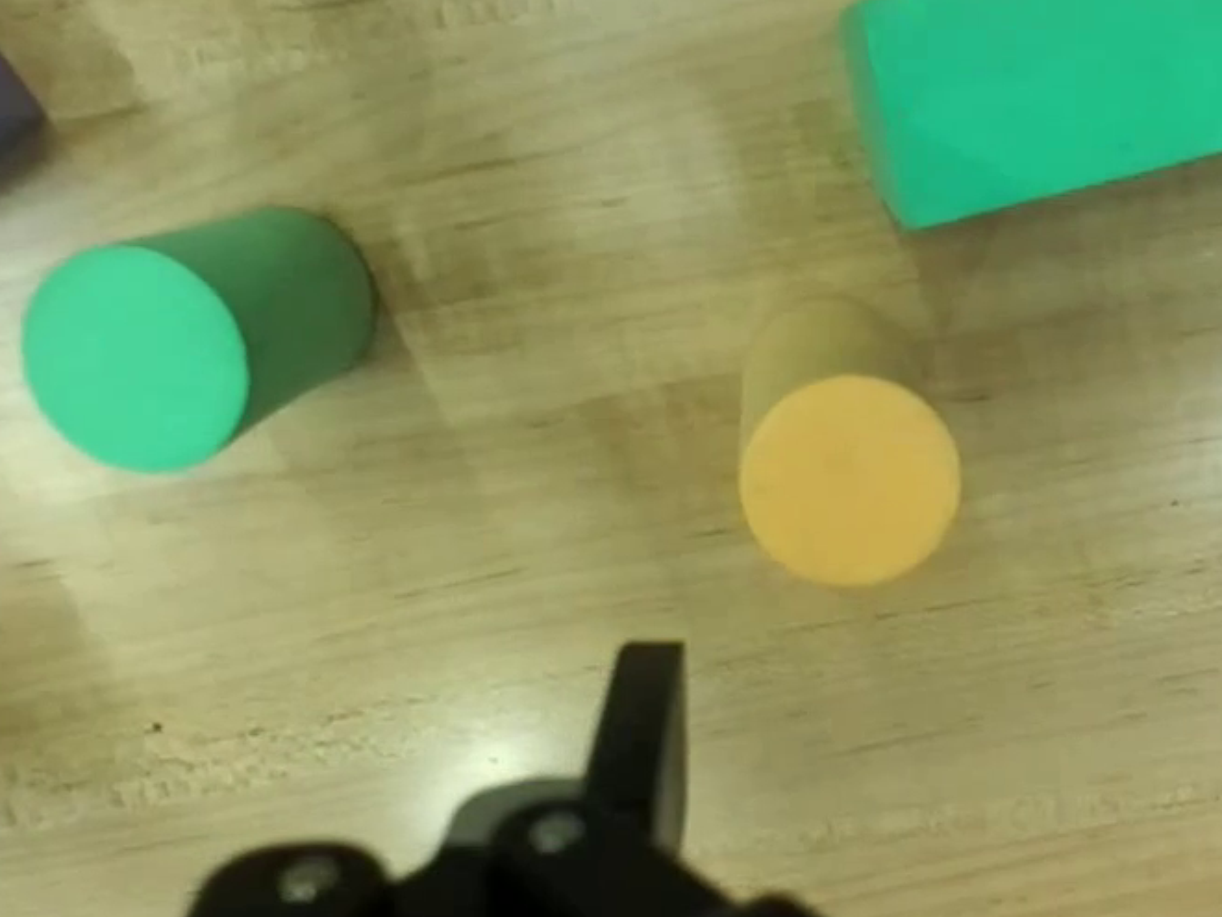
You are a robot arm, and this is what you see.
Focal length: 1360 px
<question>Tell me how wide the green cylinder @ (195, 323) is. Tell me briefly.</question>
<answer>Around 37 mm across.</answer>
